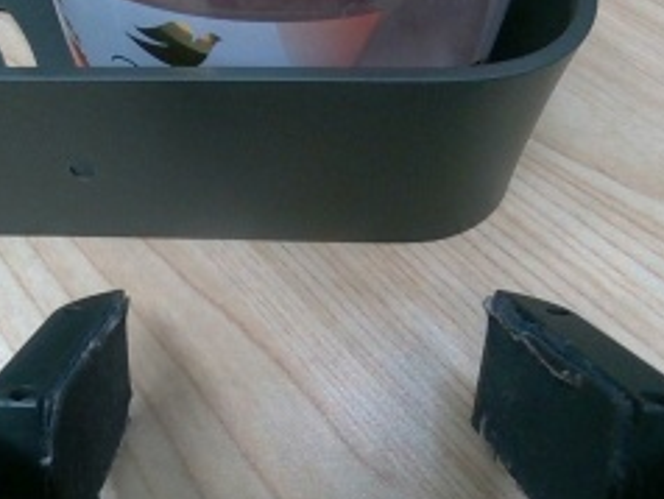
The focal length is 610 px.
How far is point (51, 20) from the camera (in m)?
0.164
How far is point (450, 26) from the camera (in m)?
0.096
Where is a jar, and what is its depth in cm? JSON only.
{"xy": [140, 20], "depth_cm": 9.3}
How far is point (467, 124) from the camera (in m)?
0.099
